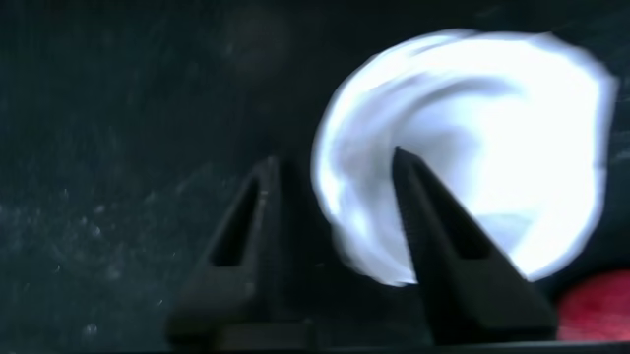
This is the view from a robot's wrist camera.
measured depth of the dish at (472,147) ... 12.9 centimetres
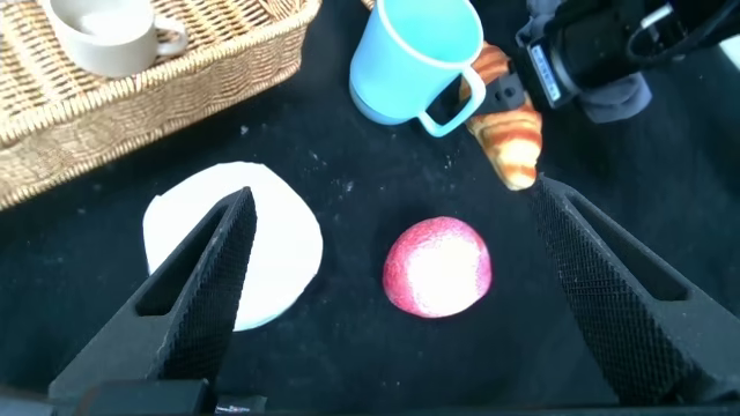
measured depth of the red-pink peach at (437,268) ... 23.3 centimetres
